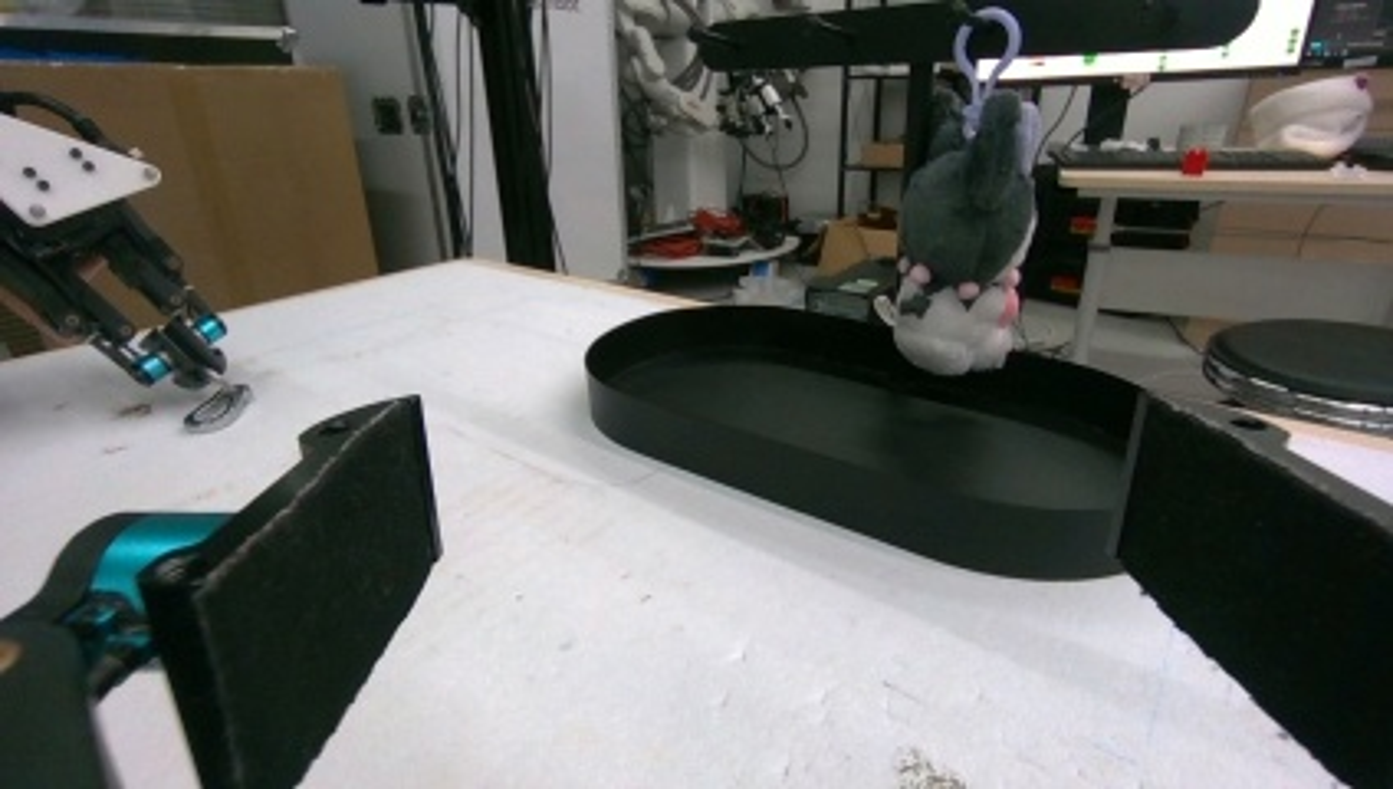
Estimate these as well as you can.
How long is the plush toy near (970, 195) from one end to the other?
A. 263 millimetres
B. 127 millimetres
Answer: B
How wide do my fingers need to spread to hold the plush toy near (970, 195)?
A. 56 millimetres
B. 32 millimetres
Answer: A
